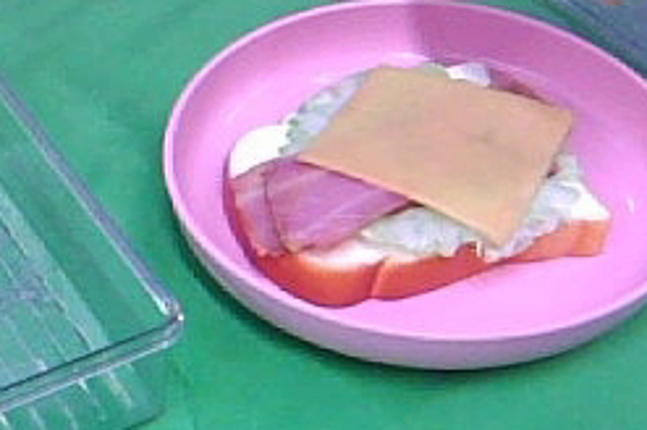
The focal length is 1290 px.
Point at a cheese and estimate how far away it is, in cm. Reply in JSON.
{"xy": [470, 150], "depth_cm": 51.0}
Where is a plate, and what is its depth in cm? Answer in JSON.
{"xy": [522, 310], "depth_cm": 49.4}
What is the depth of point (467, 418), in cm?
46.5
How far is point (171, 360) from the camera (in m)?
0.485
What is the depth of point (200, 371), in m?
0.481
